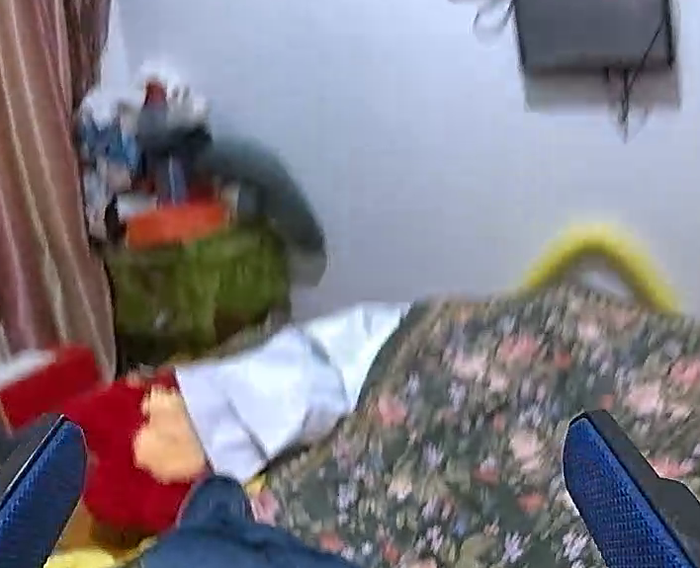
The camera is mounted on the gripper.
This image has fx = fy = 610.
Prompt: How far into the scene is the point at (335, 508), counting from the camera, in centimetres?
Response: about 63.4 cm

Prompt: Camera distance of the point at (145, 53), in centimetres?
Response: about 212.9 cm

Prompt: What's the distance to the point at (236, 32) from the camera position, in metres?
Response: about 1.900 m

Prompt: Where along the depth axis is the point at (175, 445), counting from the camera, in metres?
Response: about 0.760 m

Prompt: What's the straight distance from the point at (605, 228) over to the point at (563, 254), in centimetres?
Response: about 13.8 cm

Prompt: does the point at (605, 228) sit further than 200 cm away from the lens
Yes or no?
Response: no

